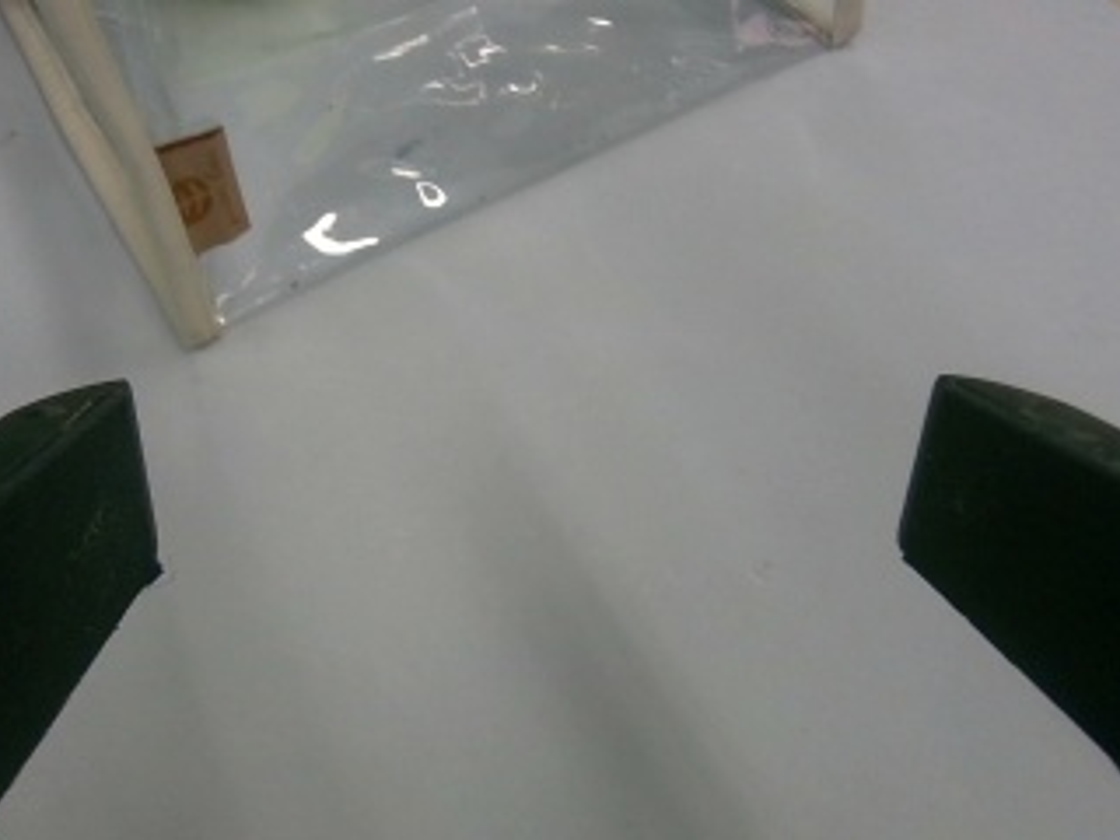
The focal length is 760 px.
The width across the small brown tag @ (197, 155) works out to 15 mm.
